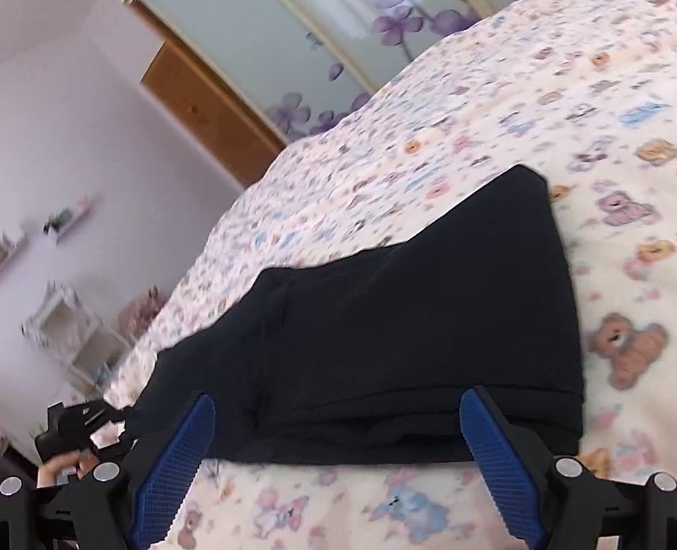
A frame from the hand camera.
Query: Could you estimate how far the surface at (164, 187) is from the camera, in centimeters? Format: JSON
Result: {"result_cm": 292.9}
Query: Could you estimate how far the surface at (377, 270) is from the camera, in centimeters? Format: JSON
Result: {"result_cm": 28.9}
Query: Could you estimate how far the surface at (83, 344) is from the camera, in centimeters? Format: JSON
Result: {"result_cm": 183.8}
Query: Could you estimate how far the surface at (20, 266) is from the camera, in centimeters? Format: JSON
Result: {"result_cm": 182.3}
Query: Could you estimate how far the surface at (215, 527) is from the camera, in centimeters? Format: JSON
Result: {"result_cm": 22.8}
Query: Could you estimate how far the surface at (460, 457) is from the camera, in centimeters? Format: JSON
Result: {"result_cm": 15.1}
